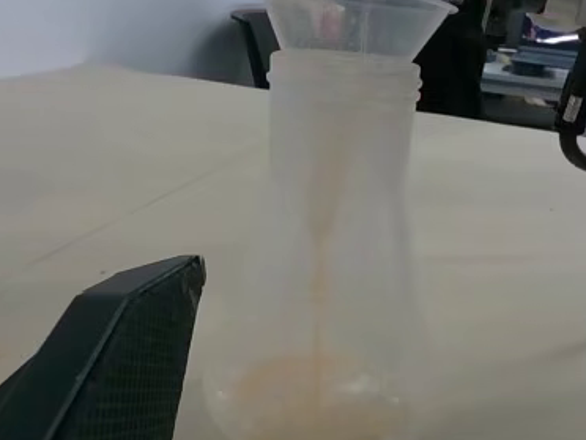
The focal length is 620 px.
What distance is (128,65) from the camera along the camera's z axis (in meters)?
0.91

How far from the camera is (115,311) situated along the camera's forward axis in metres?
0.07

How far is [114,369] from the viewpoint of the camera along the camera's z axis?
0.07 m

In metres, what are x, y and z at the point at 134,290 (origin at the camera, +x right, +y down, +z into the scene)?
(-0.019, 0.009, 0.079)

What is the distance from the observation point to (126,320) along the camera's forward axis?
0.07 meters

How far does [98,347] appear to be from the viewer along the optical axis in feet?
0.22

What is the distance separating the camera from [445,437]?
8.76 inches

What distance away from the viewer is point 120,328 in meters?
0.07

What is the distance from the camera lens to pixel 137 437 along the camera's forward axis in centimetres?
7.5

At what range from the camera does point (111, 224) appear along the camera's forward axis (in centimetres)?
41.3
